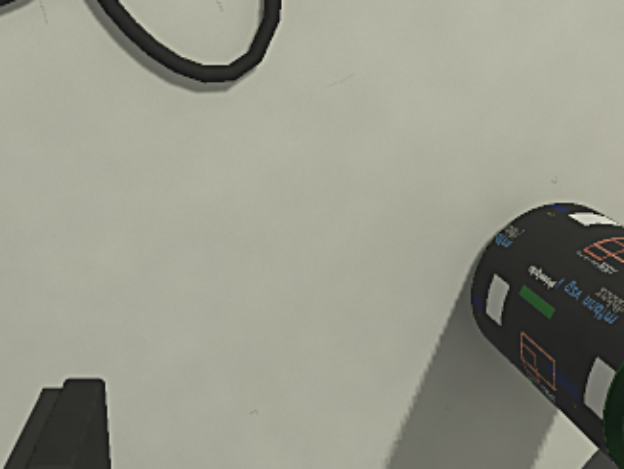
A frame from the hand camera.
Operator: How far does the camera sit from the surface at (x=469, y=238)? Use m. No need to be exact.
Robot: Measured from the camera, the surface at (x=469, y=238) is 0.38 metres away.
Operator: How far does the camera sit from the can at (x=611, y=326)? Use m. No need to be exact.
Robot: Measured from the camera, the can at (x=611, y=326) is 0.30 metres away.
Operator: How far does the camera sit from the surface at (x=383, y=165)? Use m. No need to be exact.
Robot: Measured from the camera, the surface at (x=383, y=165) is 0.36 metres away.
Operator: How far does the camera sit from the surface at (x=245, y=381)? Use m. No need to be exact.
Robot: Measured from the camera, the surface at (x=245, y=381) is 0.37 metres away.
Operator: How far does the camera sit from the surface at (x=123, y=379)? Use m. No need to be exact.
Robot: Measured from the camera, the surface at (x=123, y=379) is 0.36 metres away.
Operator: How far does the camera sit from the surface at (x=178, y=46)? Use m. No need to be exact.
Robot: Measured from the camera, the surface at (x=178, y=46) is 0.32 metres away.
